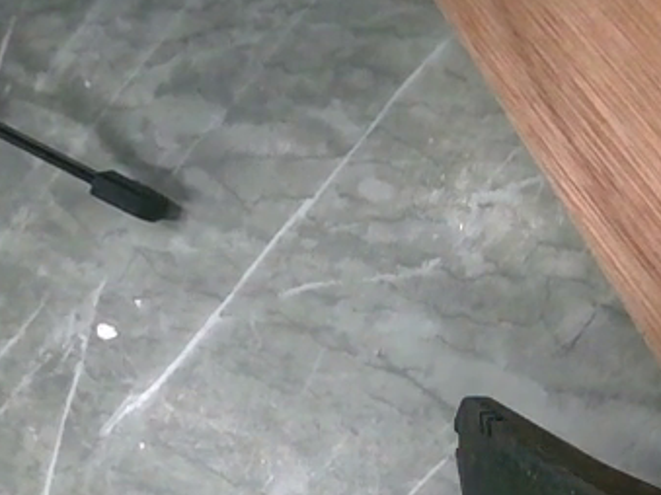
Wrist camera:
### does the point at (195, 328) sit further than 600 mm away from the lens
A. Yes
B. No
B

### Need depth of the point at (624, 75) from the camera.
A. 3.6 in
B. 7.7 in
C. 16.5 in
B

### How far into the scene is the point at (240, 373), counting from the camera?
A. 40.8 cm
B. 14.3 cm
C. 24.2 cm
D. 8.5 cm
C

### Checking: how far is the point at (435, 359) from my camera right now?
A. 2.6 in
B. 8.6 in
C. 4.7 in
B

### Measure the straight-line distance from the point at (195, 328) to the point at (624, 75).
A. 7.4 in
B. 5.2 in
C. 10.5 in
B

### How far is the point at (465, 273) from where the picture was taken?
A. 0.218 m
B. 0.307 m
A

